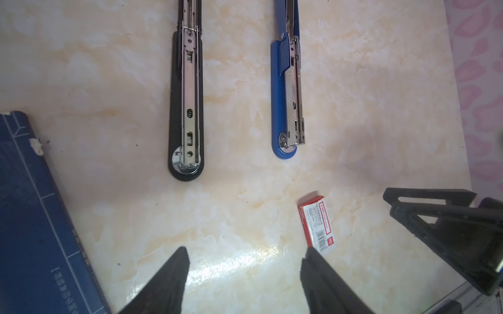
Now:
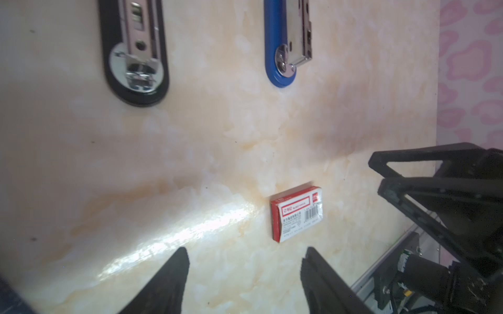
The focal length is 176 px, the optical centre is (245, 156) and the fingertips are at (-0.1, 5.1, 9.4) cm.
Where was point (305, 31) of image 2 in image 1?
[300, 121]
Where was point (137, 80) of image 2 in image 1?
[185, 167]
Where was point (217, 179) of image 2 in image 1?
[232, 230]
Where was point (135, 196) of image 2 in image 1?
[176, 241]
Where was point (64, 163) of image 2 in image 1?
[139, 217]
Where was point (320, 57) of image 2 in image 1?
[320, 132]
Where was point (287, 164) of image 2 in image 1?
[291, 220]
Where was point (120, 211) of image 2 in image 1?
[166, 250]
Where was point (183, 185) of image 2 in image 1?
[207, 234]
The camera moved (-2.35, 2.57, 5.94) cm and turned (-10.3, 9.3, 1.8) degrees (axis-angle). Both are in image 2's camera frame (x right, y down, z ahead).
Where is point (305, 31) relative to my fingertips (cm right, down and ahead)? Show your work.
In image 1: (300, 121)
Lens distortion: small
With the camera's turn undone = (300, 121) rotated by (10.3, -9.3, -1.8) degrees = (270, 87)
Shift in y = 87 - 31 = 56 px
Pixels from centre = 87 - 156 = -69 px
Depth = (focal length * move down - pixels from centre * move ahead) / shift = (176 * 2.57 - (-69) * 5.94) / 56 = (452.32 - (-409.86)) / 56 = 862.18 / 56 = 15.4 cm
Right of the camera: about 5.3 cm
Down from the camera: about -10.3 cm
Offset = (right, down, depth) - fingertips = (5.3, -10.3, 15.4) - (-0.1, 5.1, 9.4) = (5.4, -15.4, 6.0) cm
Between the fingers? no
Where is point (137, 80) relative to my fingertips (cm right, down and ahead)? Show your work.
In image 1: (185, 167)
Lens distortion: small, but non-square pixels can throw off triangulation
Estimated depth: about 11.0 cm
Right of the camera: about -6.7 cm
Down from the camera: about -4.4 cm
Offset = (right, down, depth) - fingertips = (-6.7, -4.4, 11.0) - (-0.1, 5.1, 9.4) = (-6.6, -9.5, 1.6) cm
Between the fingers? no
